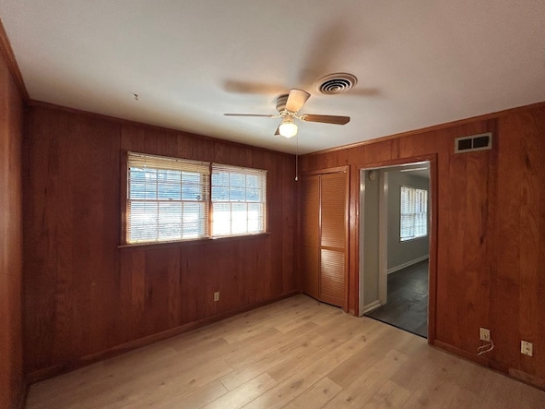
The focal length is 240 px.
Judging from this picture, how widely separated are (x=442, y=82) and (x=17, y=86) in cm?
311

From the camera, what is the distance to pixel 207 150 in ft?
10.3

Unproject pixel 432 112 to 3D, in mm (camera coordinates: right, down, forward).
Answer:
(1511, -870, 2250)

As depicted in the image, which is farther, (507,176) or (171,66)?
(507,176)

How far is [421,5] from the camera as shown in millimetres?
1073

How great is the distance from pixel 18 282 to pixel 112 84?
1.71m

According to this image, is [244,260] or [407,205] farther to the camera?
[407,205]

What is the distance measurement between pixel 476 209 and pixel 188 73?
2.87m

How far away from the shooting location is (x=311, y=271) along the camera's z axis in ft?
13.2

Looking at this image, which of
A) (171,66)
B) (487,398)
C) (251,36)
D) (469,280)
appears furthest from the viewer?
(469,280)

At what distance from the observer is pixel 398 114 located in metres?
2.32

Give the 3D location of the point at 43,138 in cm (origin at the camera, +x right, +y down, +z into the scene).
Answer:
(-205, -58, 215)

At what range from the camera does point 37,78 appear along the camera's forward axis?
174 cm

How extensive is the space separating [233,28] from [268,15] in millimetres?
202

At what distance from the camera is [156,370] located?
2.22 meters

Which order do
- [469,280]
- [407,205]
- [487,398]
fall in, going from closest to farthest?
[487,398]
[469,280]
[407,205]

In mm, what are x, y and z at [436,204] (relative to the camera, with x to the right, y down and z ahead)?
(1815, 5, 2610)

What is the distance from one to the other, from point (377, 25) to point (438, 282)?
8.50 feet

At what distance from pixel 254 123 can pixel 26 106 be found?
6.56 ft

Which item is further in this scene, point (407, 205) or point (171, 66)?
point (407, 205)

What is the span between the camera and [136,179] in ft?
8.55

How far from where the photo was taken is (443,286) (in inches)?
101

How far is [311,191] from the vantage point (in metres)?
4.03
